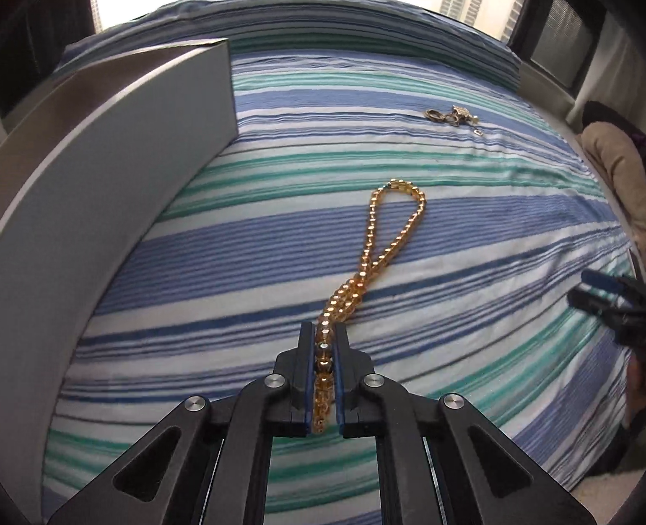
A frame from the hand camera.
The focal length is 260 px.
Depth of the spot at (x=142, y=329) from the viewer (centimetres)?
12.7 centimetres
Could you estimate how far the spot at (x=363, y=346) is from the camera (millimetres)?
140 millimetres
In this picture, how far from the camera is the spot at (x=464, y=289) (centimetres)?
16.3 centimetres
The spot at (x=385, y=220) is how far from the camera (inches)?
7.2 inches
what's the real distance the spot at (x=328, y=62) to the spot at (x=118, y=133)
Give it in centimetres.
36.5 centimetres
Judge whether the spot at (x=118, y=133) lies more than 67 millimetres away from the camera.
yes
